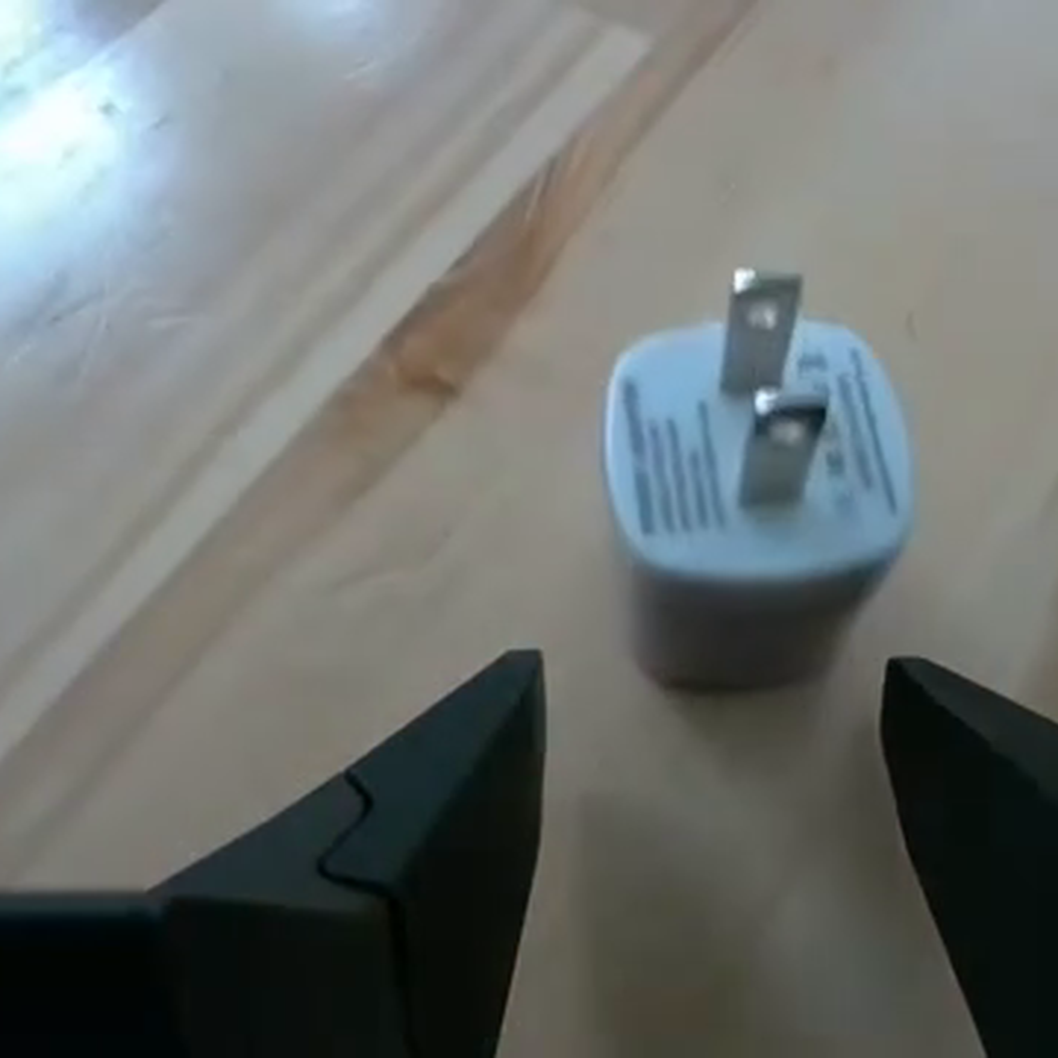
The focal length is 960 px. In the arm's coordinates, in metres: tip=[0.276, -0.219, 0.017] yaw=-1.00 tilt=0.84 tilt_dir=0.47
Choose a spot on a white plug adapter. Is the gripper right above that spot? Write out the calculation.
White plug adapter: at (753, 436)
Where the gripper would land: (709, 703)
Gap right in the picture: about -0.002 m
Gap up in the picture: about 0.011 m
Picture right, in the arm's axes = (cos(yaw), sin(yaw)) = (cos(-1.00), sin(-1.00)) = (0.540, -0.841)
Picture up, in the arm's axes = (-sin(yaw), cos(yaw)) = (0.841, 0.540)
Move = gap right * picture right + gap up * picture up = -0.002 * (0.540, -0.841) + 0.011 * (0.841, 0.540) = (0.008, 0.008) m
Goal = tip + move = (0.276, -0.219) + (0.008, 0.008) = (0.284, -0.211) m
Length of the move = sqrt(0.008^2 + 0.008^2) = 0.011 m
Lined up (within 0.02 m)? 0.011 < 0.02, so yes
